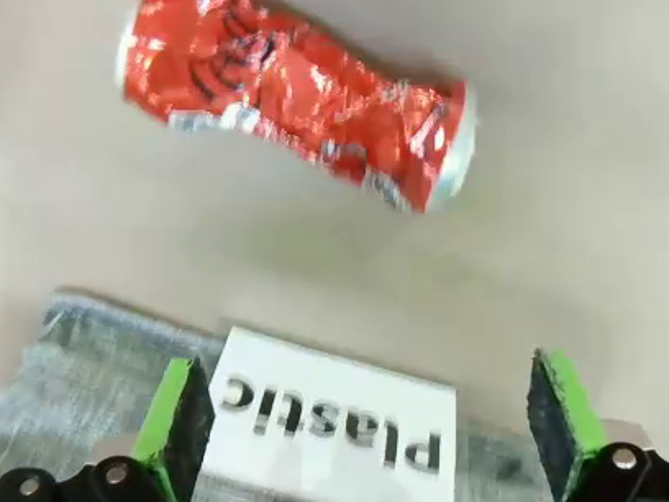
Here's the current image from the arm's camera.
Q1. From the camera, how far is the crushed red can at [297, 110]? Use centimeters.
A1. Approximately 19.8 centimeters

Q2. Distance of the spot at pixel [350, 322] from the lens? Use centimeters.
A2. Approximately 26.8 centimeters

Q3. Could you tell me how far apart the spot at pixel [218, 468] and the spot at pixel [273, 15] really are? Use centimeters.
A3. Approximately 16.5 centimeters

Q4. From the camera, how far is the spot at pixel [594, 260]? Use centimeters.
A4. Approximately 25.0 centimeters

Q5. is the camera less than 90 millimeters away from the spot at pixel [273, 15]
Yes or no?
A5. No

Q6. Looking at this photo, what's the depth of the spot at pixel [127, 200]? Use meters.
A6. Approximately 0.255 meters

